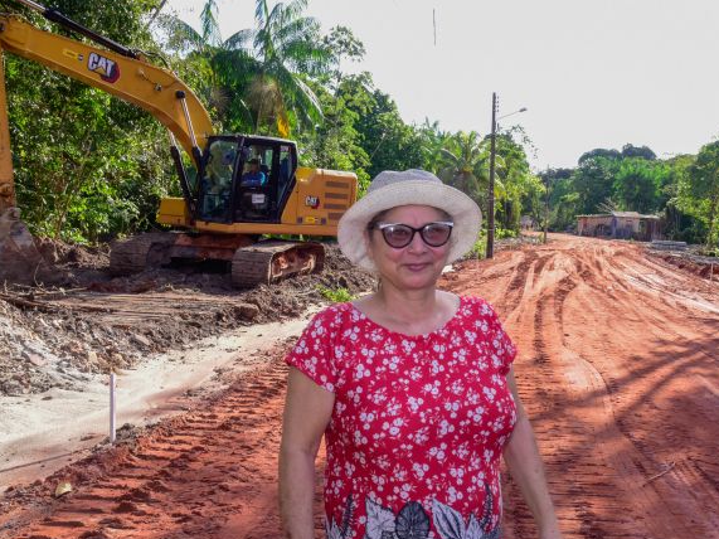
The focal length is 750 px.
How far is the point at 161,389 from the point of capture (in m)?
7.43

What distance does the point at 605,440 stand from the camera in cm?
573

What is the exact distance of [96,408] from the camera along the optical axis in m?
6.73

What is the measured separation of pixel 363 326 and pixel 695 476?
3861mm

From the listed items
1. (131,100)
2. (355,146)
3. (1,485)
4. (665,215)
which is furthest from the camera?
(665,215)

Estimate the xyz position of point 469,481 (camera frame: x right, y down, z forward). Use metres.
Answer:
(0.30, 0.58, 2.03)

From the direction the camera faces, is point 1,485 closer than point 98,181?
Yes

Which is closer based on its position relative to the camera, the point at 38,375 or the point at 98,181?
the point at 38,375

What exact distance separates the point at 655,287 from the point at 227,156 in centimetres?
1119

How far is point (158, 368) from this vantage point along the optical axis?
324 inches

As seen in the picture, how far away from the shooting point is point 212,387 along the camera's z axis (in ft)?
24.8

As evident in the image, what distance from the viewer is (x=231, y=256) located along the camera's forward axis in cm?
1394

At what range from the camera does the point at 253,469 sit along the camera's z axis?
516 centimetres

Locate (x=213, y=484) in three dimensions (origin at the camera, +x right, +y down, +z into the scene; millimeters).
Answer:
(-921, 1361, 4883)

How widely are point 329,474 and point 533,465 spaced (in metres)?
0.62

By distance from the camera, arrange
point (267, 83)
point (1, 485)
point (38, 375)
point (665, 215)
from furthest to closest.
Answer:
1. point (665, 215)
2. point (267, 83)
3. point (38, 375)
4. point (1, 485)

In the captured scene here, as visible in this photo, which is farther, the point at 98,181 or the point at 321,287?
the point at 98,181

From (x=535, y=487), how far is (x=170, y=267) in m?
13.2

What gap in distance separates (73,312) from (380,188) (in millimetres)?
8039

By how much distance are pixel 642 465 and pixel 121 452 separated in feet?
12.0

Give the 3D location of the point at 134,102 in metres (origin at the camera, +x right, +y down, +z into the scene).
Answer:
(-3.82, -2.85, 12.97)

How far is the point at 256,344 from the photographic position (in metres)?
9.74

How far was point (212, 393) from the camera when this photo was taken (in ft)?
23.9
